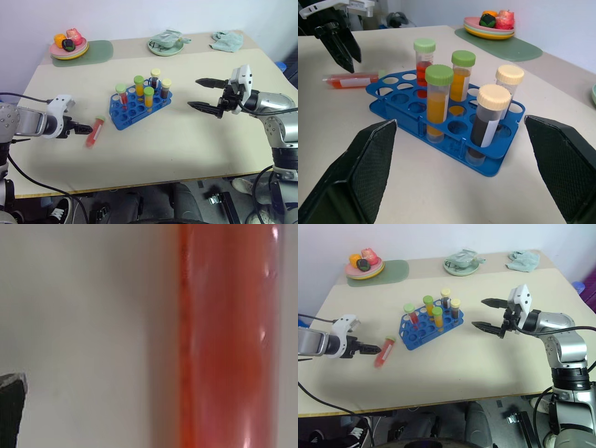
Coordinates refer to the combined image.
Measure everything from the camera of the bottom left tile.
**From the camera, how far is the point at (203, 291)?**
12.2 cm

**How far away from the viewer does the loose red tube located at (226, 417) sit?**
12.6 cm

**distance from camera to the point at (109, 301)?**
13.6 cm

**I need the actual distance from the loose red tube located at (226, 417) to the point at (96, 392), not the on-screen one.**
4.1 cm

**Tell me how far into the scene the point at (154, 446) sits, measured from the camera.**
14.5 cm

**What's the distance to the point at (111, 324) from the camera position?**
13.7 cm

**So how far away from us is the point at (96, 392) in this picture?**
13.8 cm

**From this vantage point, how far off is the point at (279, 328)?**
14.5 cm

